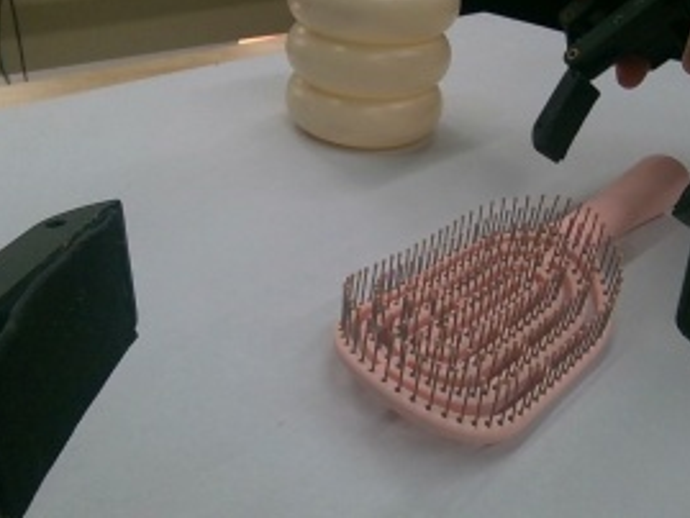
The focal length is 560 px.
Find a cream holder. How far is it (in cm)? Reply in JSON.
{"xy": [375, 6], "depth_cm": 29.7}
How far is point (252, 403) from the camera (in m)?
0.183
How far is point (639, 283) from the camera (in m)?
0.253
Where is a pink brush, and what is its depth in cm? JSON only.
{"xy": [473, 332], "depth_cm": 19.9}
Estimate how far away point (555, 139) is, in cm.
27.0
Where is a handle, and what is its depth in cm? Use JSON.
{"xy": [639, 196], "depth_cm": 26.9}
